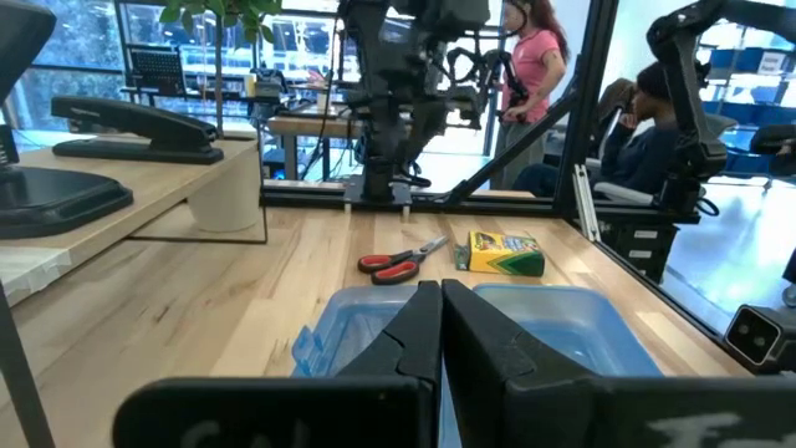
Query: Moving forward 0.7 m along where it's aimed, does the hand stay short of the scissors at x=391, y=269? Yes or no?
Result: No.
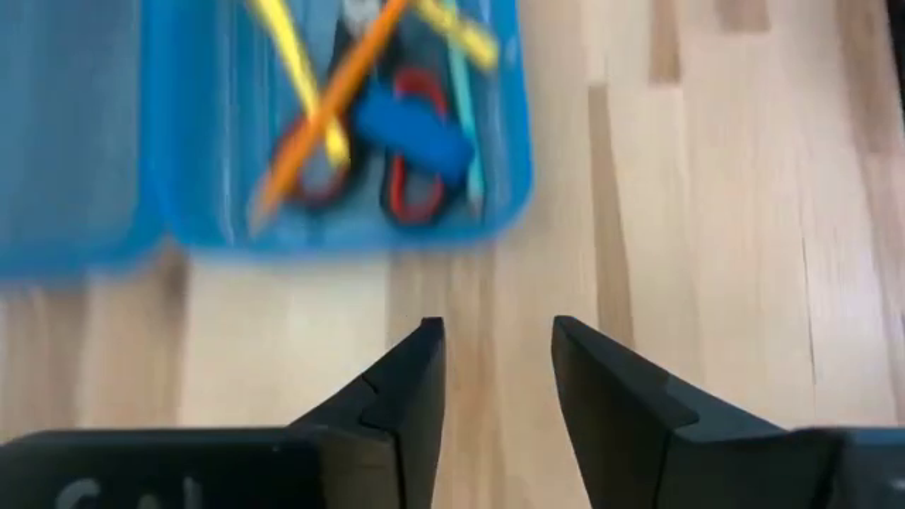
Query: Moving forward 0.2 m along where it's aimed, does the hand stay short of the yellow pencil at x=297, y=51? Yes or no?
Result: No.
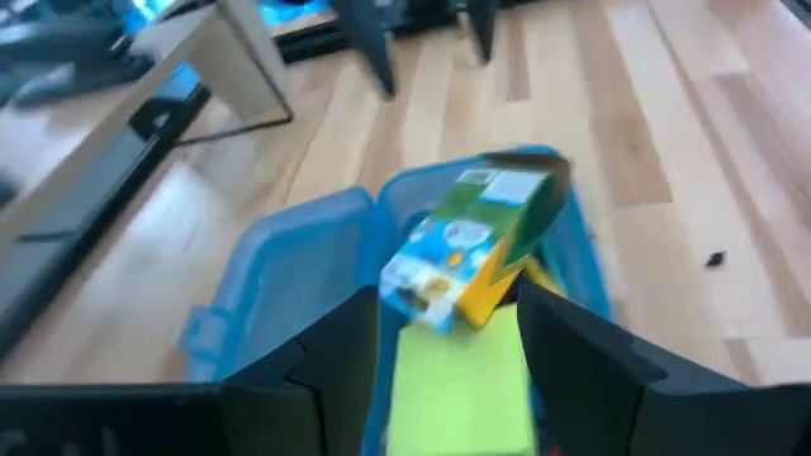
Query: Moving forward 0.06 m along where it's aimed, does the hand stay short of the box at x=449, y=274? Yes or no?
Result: Yes.
